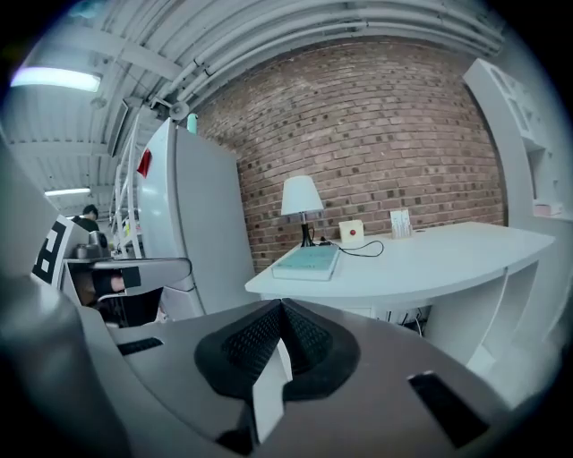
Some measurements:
the spot at (269,128) or the spot at (329,265) nearer to camera
Tell me briefly. The spot at (329,265) is nearer.
The spot at (225,253) and the spot at (378,250): distance in cm? Tell me briefly. It's about 74 cm.
Camera distance of the spot at (337,279) in cm? Tell me briefly. Estimated at 31 cm.
How far off is the spot at (337,279) from the spot at (168,207) in cm? Tell me briefly. Roughly 65 cm.
Which one is farther, camera-wise: the spot at (225,253) or the spot at (378,250)? Tell me briefly. That's the spot at (225,253).
Estimate the true distance between the spot at (269,128) and the spot at (276,128). Measure in cm. Tell me briefly. Roughly 5 cm.
